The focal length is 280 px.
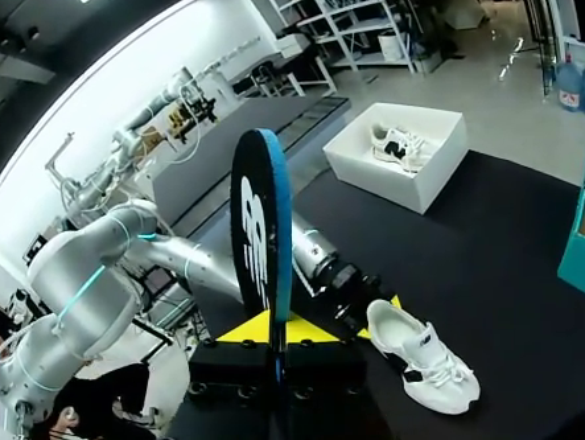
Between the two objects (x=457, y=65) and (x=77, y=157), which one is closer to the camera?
(x=457, y=65)

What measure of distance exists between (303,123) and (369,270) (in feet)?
3.535

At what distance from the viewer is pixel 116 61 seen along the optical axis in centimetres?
330.5

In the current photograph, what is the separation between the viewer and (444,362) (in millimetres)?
376

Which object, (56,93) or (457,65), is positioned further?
(56,93)

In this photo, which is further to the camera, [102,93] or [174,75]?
[102,93]

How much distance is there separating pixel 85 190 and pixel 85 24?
3.703 m

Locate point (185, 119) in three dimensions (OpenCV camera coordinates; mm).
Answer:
(-1538, -1448, 3609)

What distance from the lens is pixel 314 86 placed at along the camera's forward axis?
4086 mm

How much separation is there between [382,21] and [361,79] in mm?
951

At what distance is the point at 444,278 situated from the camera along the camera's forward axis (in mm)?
560

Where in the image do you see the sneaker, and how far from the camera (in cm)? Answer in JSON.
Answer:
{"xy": [425, 362], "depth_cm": 38.7}

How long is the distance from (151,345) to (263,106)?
228.1 cm

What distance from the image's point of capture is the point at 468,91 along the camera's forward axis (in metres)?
2.201

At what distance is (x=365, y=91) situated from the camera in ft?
10.679

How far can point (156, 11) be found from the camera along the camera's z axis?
3156 millimetres

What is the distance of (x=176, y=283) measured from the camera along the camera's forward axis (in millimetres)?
1901

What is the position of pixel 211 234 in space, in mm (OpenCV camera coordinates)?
(-397, 73, 1330)
